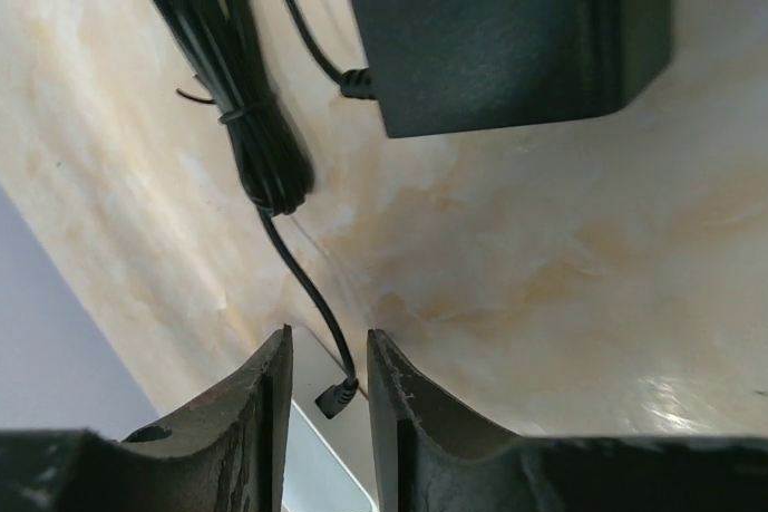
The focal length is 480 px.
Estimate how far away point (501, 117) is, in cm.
6.0
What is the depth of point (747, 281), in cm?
7.4
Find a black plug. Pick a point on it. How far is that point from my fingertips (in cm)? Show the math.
Where the fingertips would meet: at (329, 337), depth: about 14.9 cm
Black plug: at (337, 396), depth: about 16.6 cm
Ahead = object depth - fingertip depth = 16.6 - 14.9 = 1.7 cm
Right of the fingertips: about 0.2 cm
Down from the fingertips: about 2.3 cm
Straight-line distance = sqrt(ahead^2 + right^2 + down^2) = sqrt(1.7^2 + 0.2^2 + 2.3^2) = 2.9 cm
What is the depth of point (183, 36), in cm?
11.4
